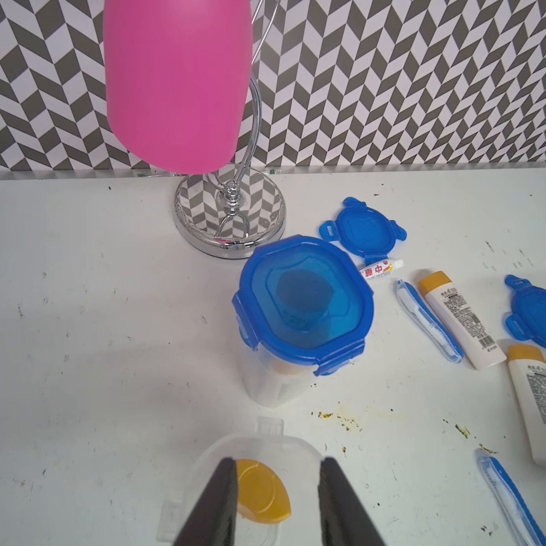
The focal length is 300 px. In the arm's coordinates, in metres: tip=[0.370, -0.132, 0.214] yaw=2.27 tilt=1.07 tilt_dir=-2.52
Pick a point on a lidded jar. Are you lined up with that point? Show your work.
Lidded jar: at (304, 303)
Going straight down, the gripper lands at: (232, 495)
Offset right in the picture ~ 0.033 m
Offset up in the picture ~ 0.092 m
Picture right, in the arm's axes = (cos(yaw), sin(yaw)) = (cos(2.27), sin(2.27)) = (-0.644, 0.765)
Picture up, in the arm's axes = (-sin(yaw), cos(yaw)) = (-0.765, -0.644)
Move = offset right * picture right + offset up * picture up = 0.033 * (-0.644, 0.765) + 0.092 * (-0.765, -0.644) = (-0.092, -0.034) m
Target = tip + move = (0.370, -0.132) + (-0.092, -0.034) = (0.278, -0.166) m
Length of the move = sqrt((-0.092)**2 + (-0.034)**2) = 0.098 m
Lined up (within 0.02 m)? 0.098 >= 0.02, so no
